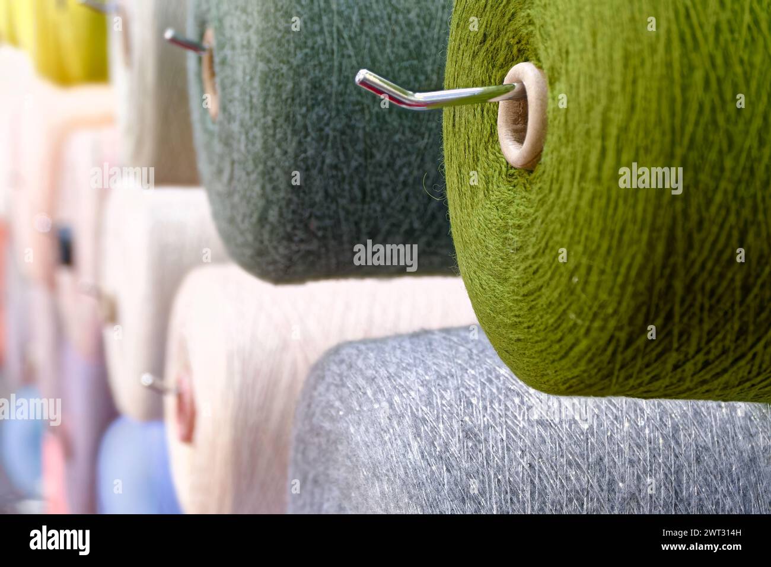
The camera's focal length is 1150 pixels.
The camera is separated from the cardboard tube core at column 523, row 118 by 33.2 cm.
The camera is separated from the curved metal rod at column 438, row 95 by 33.1 cm.
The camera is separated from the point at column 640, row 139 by 28.4 cm.
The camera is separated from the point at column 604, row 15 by 28.8 cm.
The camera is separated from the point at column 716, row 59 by 28.6 cm.
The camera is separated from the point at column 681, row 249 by 29.2 cm.
